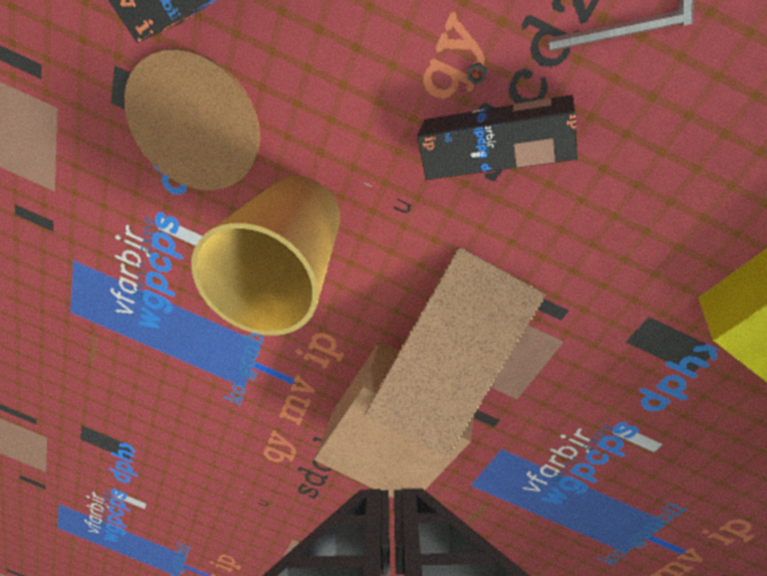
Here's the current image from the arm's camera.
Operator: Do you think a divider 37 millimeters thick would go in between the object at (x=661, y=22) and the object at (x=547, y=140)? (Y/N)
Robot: N
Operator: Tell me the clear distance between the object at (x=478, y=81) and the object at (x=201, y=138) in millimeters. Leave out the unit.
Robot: 130
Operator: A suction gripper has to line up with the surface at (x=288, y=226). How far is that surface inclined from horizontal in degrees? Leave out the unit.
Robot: 83
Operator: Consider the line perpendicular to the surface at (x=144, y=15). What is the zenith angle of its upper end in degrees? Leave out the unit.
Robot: 0
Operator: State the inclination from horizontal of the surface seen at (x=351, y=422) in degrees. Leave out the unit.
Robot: 1
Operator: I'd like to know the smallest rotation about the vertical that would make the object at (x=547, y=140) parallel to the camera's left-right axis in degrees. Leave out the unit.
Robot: 13
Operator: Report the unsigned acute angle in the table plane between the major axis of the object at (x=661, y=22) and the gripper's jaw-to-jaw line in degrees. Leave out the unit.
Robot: 13
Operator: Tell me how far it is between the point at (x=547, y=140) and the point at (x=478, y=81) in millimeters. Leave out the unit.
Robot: 51
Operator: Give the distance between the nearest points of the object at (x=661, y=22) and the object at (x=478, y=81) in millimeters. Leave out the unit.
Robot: 33
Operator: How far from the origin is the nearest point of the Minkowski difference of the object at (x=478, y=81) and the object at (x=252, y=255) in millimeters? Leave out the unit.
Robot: 111
